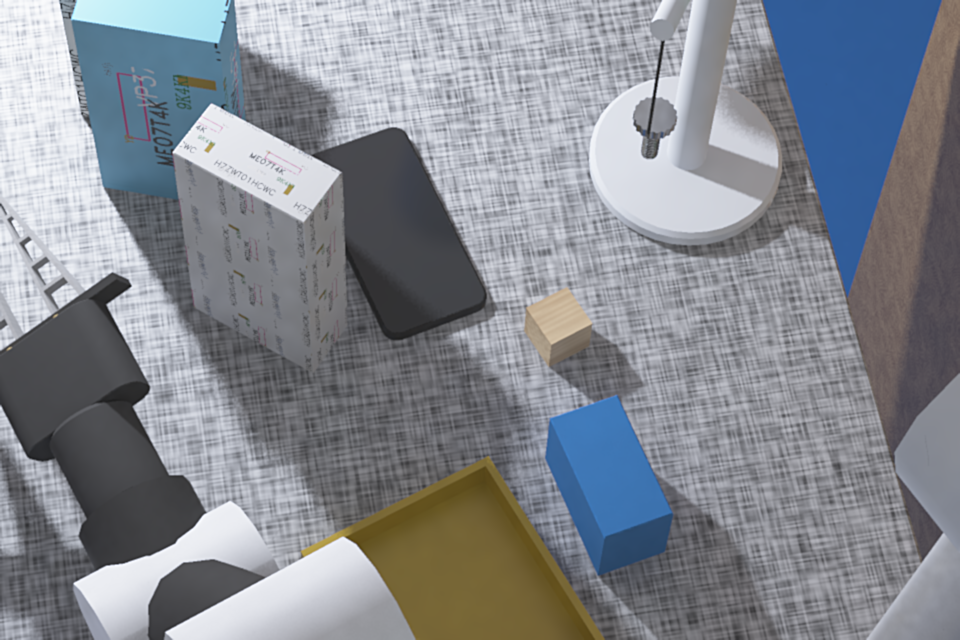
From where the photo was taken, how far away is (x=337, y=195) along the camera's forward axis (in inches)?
56.88

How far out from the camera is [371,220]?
1618mm

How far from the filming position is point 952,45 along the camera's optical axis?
193.1 cm

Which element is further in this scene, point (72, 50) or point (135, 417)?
point (72, 50)

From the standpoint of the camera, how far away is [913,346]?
2.153 m

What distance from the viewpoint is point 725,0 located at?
1476 mm

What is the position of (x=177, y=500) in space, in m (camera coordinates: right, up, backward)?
(-0.167, -0.100, -1.405)

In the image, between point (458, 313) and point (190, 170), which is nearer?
point (190, 170)

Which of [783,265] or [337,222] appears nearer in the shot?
[337,222]

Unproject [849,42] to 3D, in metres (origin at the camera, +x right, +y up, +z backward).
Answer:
(0.405, 0.304, -2.787)

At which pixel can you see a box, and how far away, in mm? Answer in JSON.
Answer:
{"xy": [263, 236], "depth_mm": 1457}

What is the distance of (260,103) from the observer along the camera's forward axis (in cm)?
166.8

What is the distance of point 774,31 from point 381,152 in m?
1.230

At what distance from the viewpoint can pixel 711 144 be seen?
164.6 centimetres

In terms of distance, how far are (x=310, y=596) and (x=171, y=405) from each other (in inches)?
15.17

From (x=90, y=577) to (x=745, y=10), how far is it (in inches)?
24.32

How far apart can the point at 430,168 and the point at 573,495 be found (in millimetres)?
262

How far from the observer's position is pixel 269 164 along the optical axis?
1433 mm
